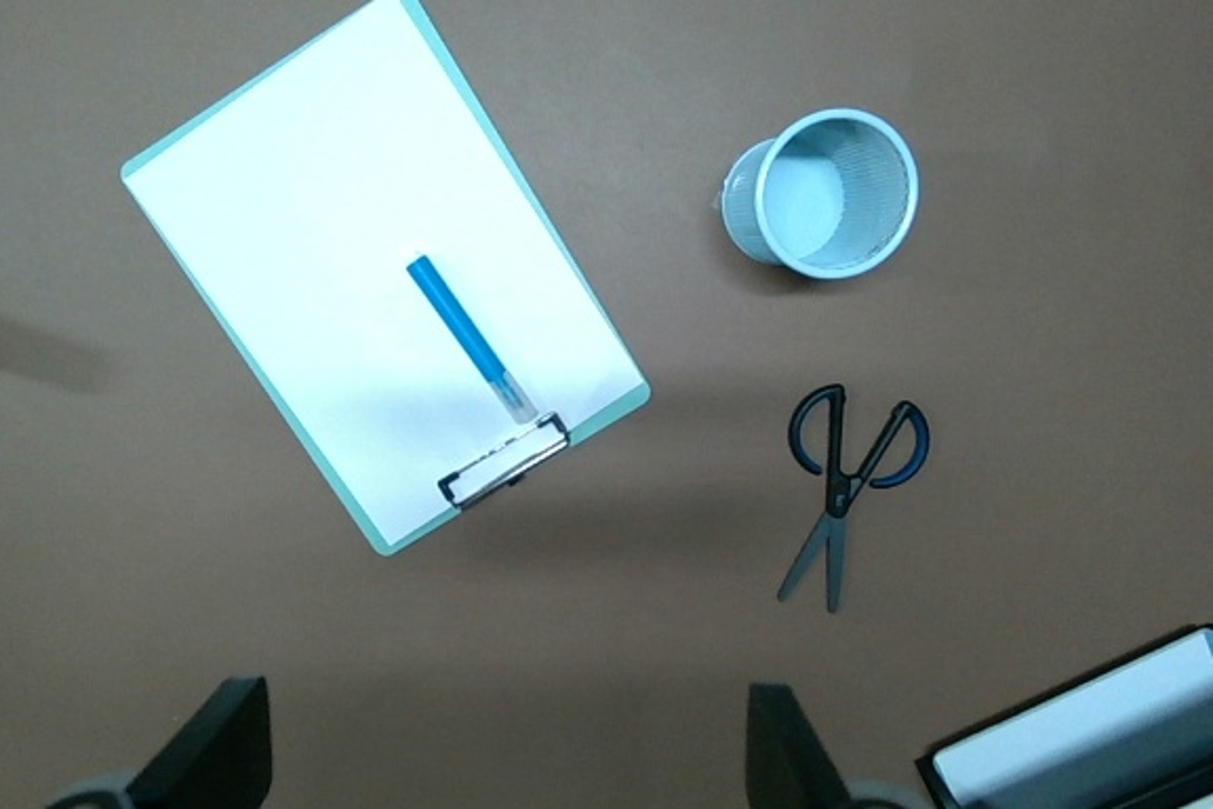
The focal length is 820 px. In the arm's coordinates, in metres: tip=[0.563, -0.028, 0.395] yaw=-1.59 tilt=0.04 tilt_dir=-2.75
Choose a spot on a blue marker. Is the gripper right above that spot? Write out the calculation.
Blue marker: at (426, 277)
Spot straight below the gripper: (539, 410)
Error right in the image ≈ -0.071 m
Error up in the image ≈ 0.091 m
Image right, in the arm's axes = (cos(yaw), sin(yaw)) = (cos(-1.59), sin(-1.59)) = (-0.019, -1.000)
Image up, in the arm's axes = (-sin(yaw), cos(yaw)) = (1.000, -0.019)
Move = error right * image right + error up * image up = -0.071 * (-0.019, -1.000) + 0.091 * (1.000, -0.019) = (0.092, 0.069) m
Goal = tip + move = (0.563, -0.028) + (0.092, 0.069) = (0.655, 0.041) m
Distance to move = sqrt(0.092^2 + 0.069^2) = 0.115 m
Lined up (within 0.02 m)? 0.115 >= 0.02, so no
